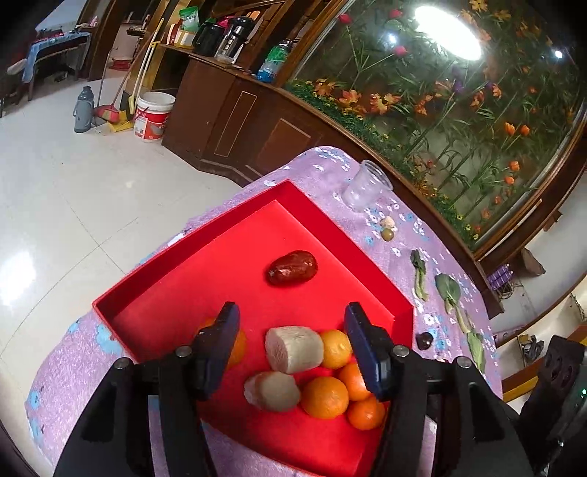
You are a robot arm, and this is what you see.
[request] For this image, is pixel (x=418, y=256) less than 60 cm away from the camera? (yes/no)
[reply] Yes
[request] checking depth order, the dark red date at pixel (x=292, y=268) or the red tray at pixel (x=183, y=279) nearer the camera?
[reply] The red tray
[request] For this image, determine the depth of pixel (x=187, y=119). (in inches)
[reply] About 48.0 in
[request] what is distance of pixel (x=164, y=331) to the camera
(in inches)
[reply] About 4.8 in
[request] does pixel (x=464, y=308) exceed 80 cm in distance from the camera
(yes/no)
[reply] No
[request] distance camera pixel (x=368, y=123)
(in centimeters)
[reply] About 116.1 cm
